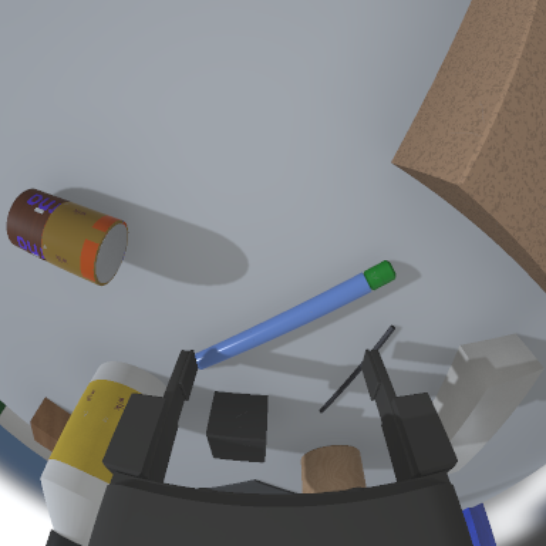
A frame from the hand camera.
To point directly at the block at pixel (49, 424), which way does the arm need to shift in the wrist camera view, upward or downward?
down
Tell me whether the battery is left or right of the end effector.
left
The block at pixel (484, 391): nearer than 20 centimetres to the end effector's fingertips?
yep
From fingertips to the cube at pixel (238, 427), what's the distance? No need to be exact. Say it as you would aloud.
four centimetres
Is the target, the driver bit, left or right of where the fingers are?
right
